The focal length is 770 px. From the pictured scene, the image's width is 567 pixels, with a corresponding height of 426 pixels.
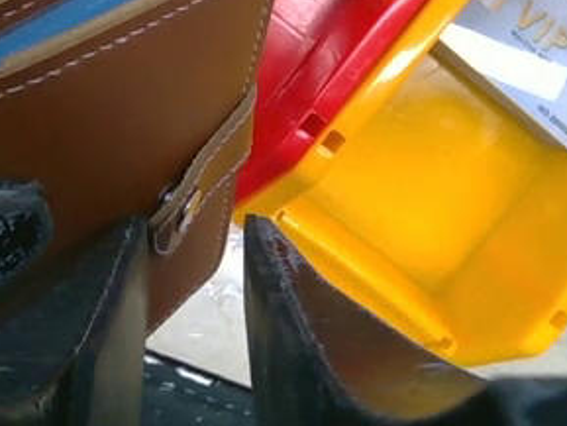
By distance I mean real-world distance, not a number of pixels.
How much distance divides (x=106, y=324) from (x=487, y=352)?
0.259 metres

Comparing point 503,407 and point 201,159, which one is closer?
point 503,407

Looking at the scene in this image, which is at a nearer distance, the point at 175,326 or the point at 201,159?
the point at 201,159

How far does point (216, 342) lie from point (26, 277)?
26.8 centimetres

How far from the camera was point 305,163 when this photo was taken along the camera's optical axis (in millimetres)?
282

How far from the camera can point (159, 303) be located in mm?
170

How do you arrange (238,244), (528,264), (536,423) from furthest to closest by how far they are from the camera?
(238,244) > (528,264) > (536,423)

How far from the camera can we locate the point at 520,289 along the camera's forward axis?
0.331m

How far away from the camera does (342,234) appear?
0.349m

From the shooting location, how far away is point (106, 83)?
11.0cm

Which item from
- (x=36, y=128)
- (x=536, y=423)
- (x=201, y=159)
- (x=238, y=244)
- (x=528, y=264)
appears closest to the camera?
(x=536, y=423)

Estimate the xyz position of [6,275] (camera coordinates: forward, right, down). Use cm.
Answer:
(11.5, -4.2, 1.0)

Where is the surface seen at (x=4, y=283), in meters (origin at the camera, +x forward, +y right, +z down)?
(0.116, -0.043, 0.011)

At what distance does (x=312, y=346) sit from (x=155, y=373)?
311mm

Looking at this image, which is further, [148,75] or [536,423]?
[148,75]

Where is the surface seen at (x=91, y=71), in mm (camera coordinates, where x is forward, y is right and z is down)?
(105, -27, -20)

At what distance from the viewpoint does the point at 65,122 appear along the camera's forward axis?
0.108 meters

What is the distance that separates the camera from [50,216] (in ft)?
0.382

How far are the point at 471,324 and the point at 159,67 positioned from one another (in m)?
0.256

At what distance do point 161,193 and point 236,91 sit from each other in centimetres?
2.3

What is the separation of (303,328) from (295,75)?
0.260 meters

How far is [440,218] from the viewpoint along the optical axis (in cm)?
37.4

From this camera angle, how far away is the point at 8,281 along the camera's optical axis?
11.7 centimetres
